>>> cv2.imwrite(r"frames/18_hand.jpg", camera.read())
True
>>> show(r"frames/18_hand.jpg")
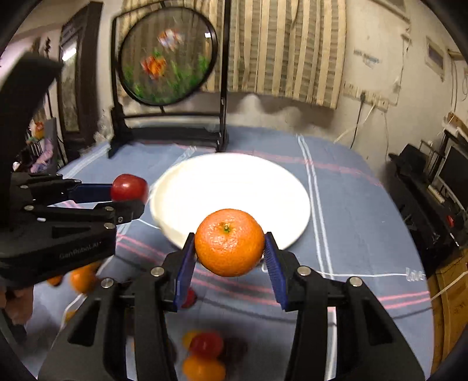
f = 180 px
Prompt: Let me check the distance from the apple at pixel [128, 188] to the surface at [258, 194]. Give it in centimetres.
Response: 23.1

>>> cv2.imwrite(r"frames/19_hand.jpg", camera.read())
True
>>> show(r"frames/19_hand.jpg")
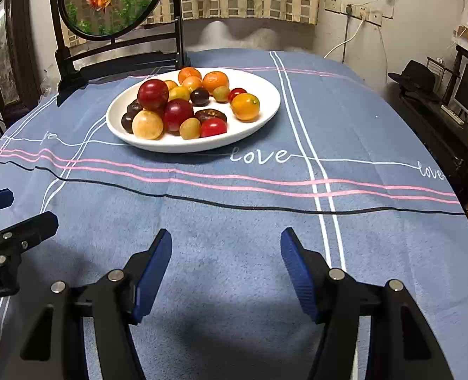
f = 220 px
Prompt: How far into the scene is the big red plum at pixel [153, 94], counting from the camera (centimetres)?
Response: 22.2

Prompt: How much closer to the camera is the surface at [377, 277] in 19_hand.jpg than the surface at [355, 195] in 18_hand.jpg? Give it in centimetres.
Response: 18.1

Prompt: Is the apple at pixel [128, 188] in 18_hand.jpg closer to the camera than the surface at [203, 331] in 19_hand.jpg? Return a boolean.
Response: False

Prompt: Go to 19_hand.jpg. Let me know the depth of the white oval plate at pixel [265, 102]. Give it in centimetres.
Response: 29.6

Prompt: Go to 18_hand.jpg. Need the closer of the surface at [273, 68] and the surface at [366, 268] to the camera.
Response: surface at [366, 268]

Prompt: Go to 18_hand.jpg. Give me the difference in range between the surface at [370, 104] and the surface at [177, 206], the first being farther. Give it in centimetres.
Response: 46.2

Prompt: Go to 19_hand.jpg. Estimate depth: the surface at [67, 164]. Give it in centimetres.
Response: 23.5

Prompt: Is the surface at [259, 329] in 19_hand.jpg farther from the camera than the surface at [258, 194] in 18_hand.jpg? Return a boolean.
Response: False

